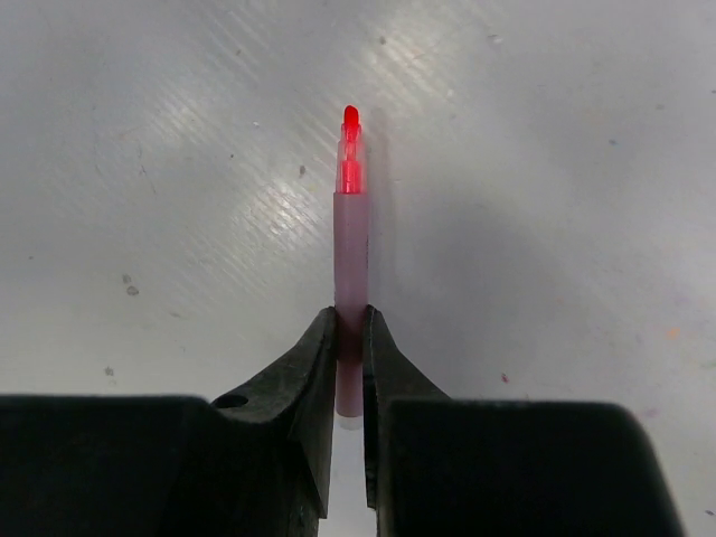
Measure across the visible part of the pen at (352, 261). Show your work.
Real span ≈ 1.0 cm
Opposite edges: (335, 261), (367, 261)
Apparent span = 367 − 335 = 32 px
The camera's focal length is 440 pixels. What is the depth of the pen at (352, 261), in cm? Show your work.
Distance = focal length × real span ÷ apparent span = 440 × 1.0 ÷ 32 = 13.8 cm
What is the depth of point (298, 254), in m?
0.165
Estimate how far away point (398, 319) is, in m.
0.167
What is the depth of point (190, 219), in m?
0.165
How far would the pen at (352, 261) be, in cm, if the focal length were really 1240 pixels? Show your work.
Distance = focal length × real span ÷ apparent span = 1240 × 1.0 ÷ 32 = 38.8 cm
